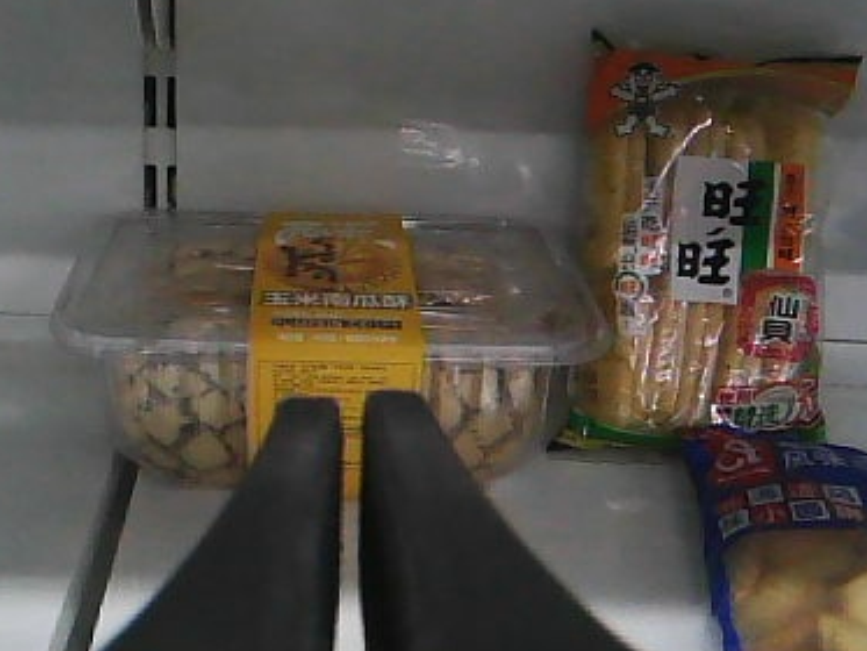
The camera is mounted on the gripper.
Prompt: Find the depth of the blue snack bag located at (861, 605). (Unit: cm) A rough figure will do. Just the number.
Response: 41

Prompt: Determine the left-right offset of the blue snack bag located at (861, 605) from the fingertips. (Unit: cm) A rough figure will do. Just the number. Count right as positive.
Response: 19

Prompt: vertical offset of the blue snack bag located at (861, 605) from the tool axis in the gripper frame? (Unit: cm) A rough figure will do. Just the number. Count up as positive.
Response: -21

